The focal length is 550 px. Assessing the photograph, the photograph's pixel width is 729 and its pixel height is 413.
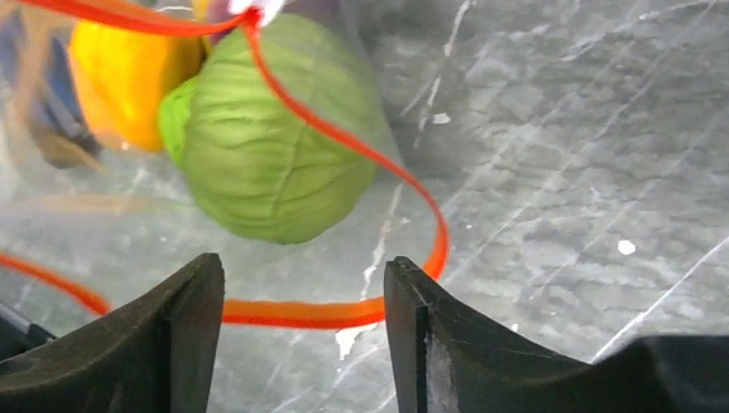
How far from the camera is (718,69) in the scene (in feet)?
0.843

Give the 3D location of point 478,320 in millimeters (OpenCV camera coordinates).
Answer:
(20, 20, 97)

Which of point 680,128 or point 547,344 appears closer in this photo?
point 680,128

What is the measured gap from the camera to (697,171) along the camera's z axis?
0.263 meters

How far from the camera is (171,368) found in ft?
0.317

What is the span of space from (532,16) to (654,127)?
8.0cm

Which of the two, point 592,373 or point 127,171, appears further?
point 127,171

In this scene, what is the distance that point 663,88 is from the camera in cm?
26.5

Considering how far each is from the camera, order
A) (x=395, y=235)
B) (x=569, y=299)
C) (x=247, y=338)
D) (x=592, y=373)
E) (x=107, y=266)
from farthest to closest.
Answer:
(x=107, y=266), (x=247, y=338), (x=395, y=235), (x=569, y=299), (x=592, y=373)

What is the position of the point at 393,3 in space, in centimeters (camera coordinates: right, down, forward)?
(1.6, -11.4, 30.7)

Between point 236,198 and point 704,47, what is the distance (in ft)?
0.728

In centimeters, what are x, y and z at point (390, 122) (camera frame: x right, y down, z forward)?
(1.4, -4.8, 31.1)

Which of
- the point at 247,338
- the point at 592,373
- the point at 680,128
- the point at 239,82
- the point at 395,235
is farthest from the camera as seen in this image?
the point at 247,338

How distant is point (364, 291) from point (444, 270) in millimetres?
50

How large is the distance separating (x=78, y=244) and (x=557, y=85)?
35.0 centimetres

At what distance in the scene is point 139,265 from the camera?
1.252ft

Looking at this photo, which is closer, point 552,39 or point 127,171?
point 552,39

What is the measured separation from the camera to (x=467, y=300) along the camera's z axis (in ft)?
0.993

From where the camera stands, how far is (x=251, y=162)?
20.0 cm

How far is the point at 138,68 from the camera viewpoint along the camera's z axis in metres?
0.275

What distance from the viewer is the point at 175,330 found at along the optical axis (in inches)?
3.87

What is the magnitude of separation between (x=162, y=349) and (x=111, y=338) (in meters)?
0.010
